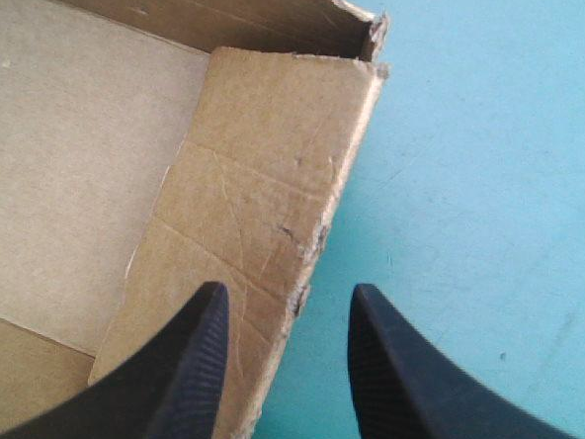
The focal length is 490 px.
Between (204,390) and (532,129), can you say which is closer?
(204,390)

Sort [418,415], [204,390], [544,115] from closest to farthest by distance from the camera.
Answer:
[418,415] < [204,390] < [544,115]

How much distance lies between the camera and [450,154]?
0.253 meters

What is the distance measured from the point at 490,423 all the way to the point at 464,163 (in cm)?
20.3

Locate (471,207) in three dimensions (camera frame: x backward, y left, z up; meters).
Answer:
(-0.255, -0.092, 0.007)

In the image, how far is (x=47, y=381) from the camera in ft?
0.800

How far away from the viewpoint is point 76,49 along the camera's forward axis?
25.7 cm

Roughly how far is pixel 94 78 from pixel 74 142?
1.42 inches

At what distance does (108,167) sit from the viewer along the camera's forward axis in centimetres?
26.0

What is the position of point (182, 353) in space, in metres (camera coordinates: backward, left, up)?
(-0.086, 0.019, -0.023)

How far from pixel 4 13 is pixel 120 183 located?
112mm

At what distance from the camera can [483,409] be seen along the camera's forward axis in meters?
0.072

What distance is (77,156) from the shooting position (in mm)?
261

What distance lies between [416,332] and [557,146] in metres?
0.197

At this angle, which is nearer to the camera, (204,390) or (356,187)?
(204,390)

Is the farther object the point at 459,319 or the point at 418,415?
the point at 459,319

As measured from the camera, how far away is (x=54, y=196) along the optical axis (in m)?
0.264

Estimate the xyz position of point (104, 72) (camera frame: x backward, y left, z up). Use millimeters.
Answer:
(-257, 101, 79)

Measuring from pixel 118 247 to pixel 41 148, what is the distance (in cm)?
6.8

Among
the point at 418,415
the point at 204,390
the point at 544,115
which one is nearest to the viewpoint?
the point at 418,415

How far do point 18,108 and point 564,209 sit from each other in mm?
292

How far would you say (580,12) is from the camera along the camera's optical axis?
0.243 meters

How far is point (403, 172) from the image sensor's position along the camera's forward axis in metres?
0.255
